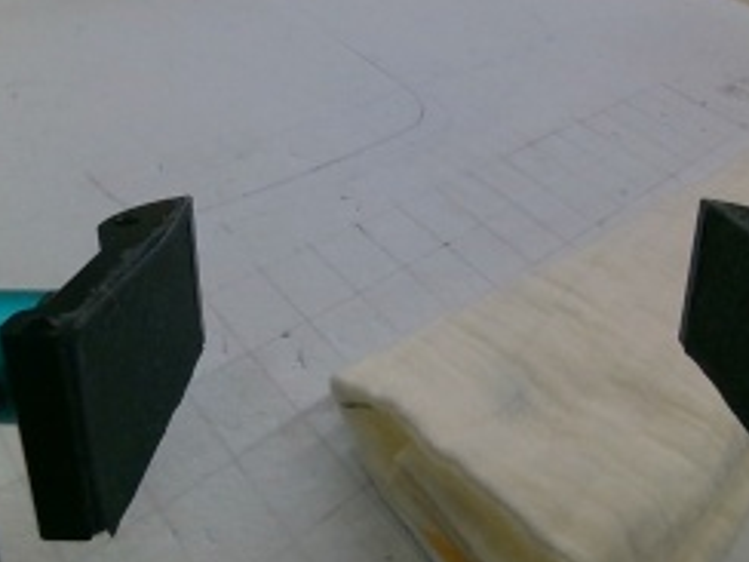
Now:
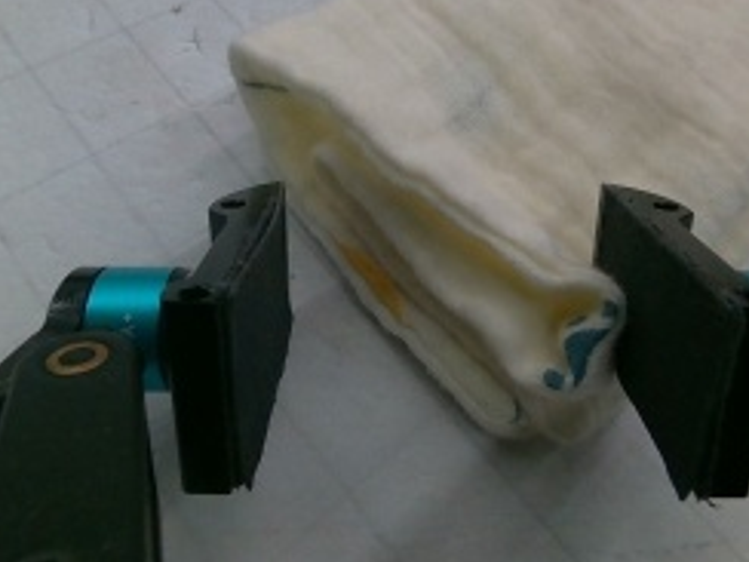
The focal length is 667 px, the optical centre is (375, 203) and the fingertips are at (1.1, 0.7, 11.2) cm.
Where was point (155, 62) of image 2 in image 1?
[273, 379]
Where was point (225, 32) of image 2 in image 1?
[322, 351]
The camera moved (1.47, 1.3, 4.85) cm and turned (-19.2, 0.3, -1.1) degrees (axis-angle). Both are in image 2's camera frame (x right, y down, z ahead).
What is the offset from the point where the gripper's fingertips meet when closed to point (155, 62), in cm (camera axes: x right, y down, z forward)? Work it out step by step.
In image 1: (273, 379)
Lens distortion: small
Corrected for the turn = (273, 379) rotated by (19.2, -0.3, 1.1) degrees = (271, 150)
Disparity in x = 271 − 155 = 116 px
Pixels from centre = 271 − 375 = -104 px
Depth = (focal length × move right − pixels from centre × move ahead) / disparity = (667 × 1.47 − (-104) × 4.85) / 116 = (980.49 − (-504.4)) / 116 = 1484.89 / 116 = 12.8 cm
Right of the camera = (x − centre x) × depth / focal length = (155 − 375) × 12.8 / 667 = -4.2 cm
Down from the camera = (y − centre y) × depth / focal length = (62 − 203) × 12.8 / 667 = -2.7 cm
Offset = (right, down, depth) − fingertips = (-4.2, -2.7, 12.8) − (1.1, 0.7, 11.2) = (-5.3, -3.4, 1.6) cm
Between the fingers? no
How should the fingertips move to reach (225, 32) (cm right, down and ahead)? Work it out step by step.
In image 1: (322, 351)
Lens distortion: small
Corrected for the turn = (322, 351) rotated by (19.2, -0.3, 1.1) degrees = (319, 124)
Disparity in x = 319 − 225 = 94 px
Pixels from centre = 319 − 375 = -56 px
Depth = (focal length × move right − pixels from centre × move ahead) / disparity = (667 × 1.47 − (-56) × 4.85) / 94 = (980.49 − (-271.6)) / 94 = 1252.09 / 94 = 13.3 cm
Right of the camera = (x − centre x) × depth / focal length = (225 − 375) × 13.3 / 667 = -3.0 cm
Down from the camera = (y − centre y) × depth / focal length = (32 − 203) × 13.3 / 667 = -3.4 cm
Offset = (right, down, depth) − fingertips = (-3.0, -3.4, 13.3) − (1.1, 0.7, 11.2) = (-4.1, -4.1, 2.1) cm
Between the fingers? no
